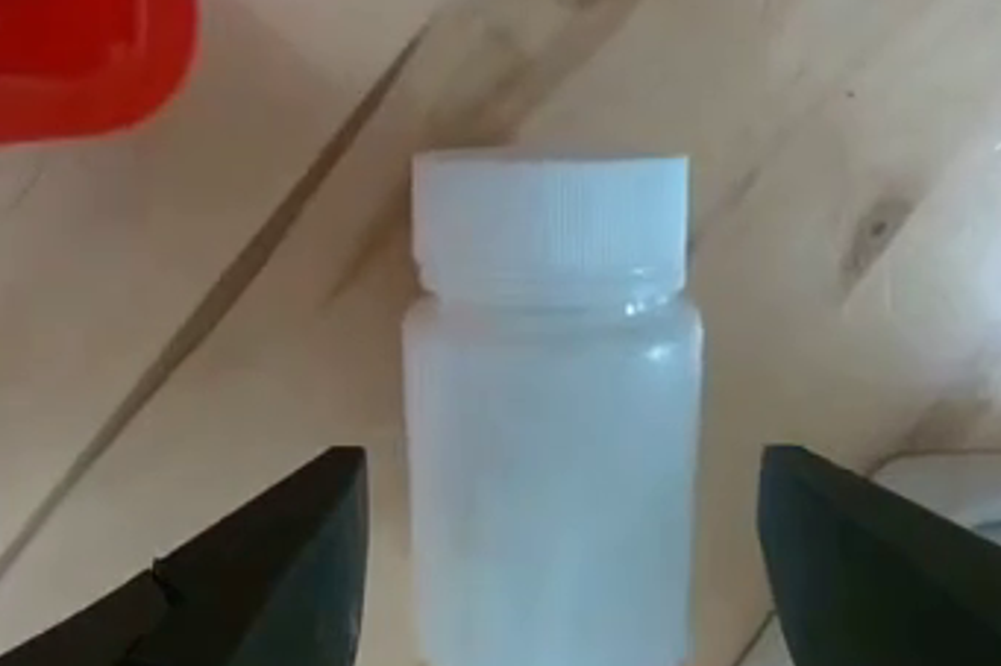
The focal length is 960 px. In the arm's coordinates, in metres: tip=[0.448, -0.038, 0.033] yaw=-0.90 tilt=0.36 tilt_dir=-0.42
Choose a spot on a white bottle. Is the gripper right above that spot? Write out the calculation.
White bottle: pixel (556, 330)
Spot straight below the gripper: (563, 476)
Error right in the image ≈ -0.001 m
Error up in the image ≈ 0.018 m
Image right, in the arm's axes = (cos(yaw), sin(yaw)) = (cos(-0.90), sin(-0.90)) = (0.622, -0.783)
Image up, in the arm's axes = (-sin(yaw), cos(yaw)) = (0.783, 0.622)
Move = error right × image right + error up × image up = -0.001 × (0.622, -0.783) + 0.018 × (0.783, 0.622) = (0.013, 0.012) m
New position = tip + move = (0.448, -0.038) + (0.013, 0.012) = (0.461, -0.026) m
Distance to move = √(0.013² + 0.012²) = 0.018 m
Lined up (within 0.02 m)? 0.018 < 0.02, so yes
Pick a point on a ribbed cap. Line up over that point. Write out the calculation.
Ribbed cap: pixel (550, 224)
Spot straight below the gripper: (563, 476)
Error right in the image ≈ -0.001 m
Error up in the image ≈ 0.030 m
Image right, in the arm's axes = (cos(yaw), sin(yaw)) = (cos(-0.90), sin(-0.90)) = (0.622, -0.783)
Image up, in the arm's axes = (-sin(yaw), cos(yaw)) = (0.783, 0.622)
Move = error right × image right + error up × image up = -0.001 × (0.622, -0.783) + 0.030 × (0.783, 0.622) = (0.023, 0.019) m
New position = tip + move = (0.448, -0.038) + (0.023, 0.019) = (0.471, -0.019) m
Distance to move = √(0.023² + 0.019²) = 0.030 m
Lined up to begin with (within 0.02 m)? 0.030 ≥ 0.02, so no
